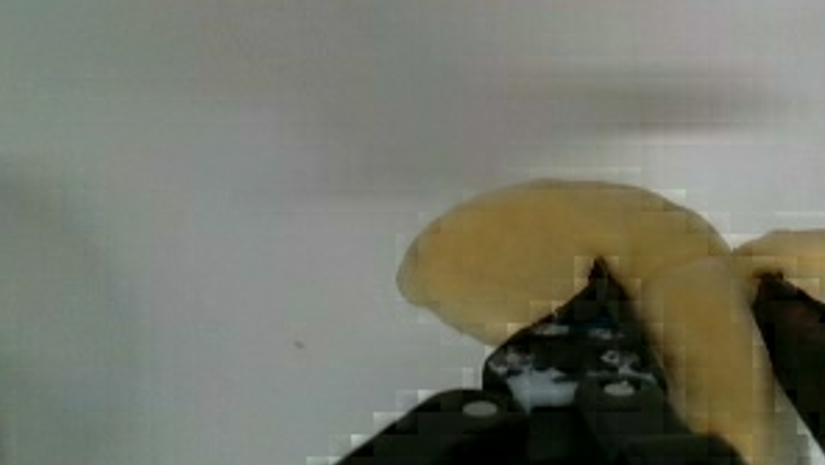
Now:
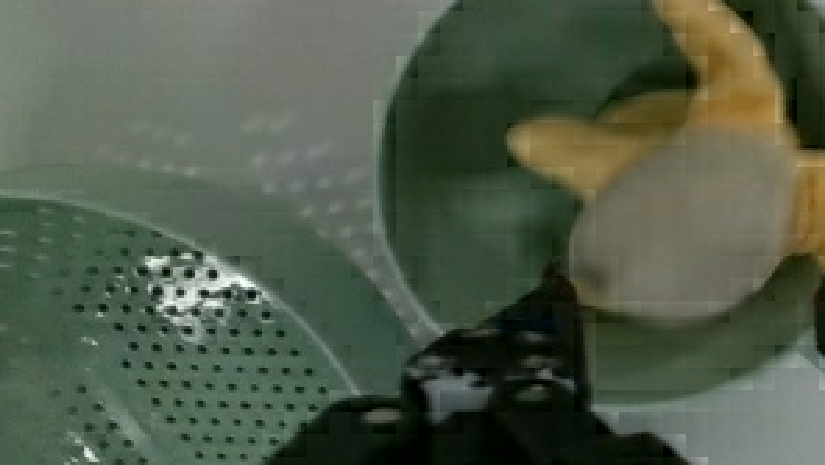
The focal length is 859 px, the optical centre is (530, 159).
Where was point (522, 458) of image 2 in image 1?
on the gripper
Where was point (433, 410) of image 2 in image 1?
on the gripper
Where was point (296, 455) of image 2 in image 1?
on the gripper
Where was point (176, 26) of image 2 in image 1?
out of view
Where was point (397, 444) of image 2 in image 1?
on the gripper
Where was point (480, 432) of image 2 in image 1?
on the gripper
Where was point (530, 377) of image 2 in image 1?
on the gripper
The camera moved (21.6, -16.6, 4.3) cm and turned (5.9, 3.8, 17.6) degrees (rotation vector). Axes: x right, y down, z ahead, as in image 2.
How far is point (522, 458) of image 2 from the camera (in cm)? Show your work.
Match in image 1: it moves with the camera, so can't triangulate
Depth by eye ≈ 9.8 cm
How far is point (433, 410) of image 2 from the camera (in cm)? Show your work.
Match in image 1: it moves with the camera, so can't triangulate
Depth by eye ≈ 11.3 cm
